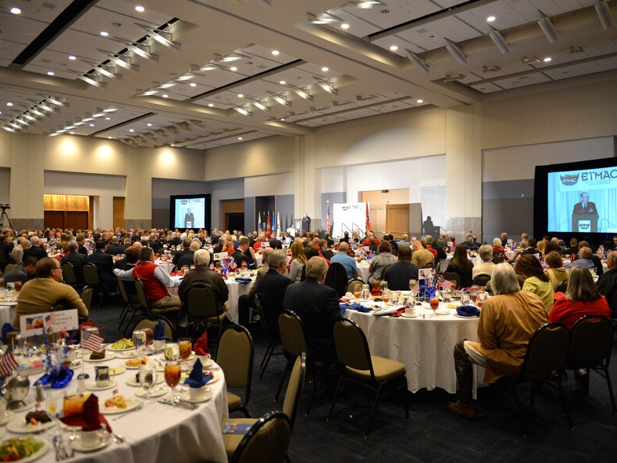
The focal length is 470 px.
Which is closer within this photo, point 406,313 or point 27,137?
point 406,313

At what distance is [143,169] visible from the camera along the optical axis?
2502 cm

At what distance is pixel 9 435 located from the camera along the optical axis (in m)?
2.06

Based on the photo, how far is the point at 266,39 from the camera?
1050cm

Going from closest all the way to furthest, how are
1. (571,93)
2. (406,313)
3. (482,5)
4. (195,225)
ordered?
(406,313)
(482,5)
(571,93)
(195,225)

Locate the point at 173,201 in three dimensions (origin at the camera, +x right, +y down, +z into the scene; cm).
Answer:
(-725, -161, 2551)

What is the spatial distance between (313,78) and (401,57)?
281cm

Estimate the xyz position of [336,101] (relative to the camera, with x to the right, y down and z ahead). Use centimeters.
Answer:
(94, -441, 1587)

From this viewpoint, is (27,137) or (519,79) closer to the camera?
(519,79)

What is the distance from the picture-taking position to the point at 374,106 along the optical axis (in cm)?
1736

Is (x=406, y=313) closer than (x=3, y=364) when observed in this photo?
No

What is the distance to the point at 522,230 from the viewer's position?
15463mm

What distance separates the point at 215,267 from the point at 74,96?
971cm

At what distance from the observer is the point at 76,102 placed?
16.0m

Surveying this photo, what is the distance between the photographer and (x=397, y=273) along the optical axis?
20.5 ft

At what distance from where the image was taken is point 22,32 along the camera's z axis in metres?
10.5

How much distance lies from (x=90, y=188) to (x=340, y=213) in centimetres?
1294

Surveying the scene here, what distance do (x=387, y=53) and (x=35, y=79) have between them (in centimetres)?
993

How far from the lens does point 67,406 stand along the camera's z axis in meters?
1.94

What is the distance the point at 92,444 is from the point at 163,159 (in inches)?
988

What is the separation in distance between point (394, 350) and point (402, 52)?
9.58m

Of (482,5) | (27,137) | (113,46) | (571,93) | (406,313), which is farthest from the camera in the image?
(27,137)

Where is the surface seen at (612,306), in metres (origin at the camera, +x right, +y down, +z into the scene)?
(4.21, 1.04, 6.40)
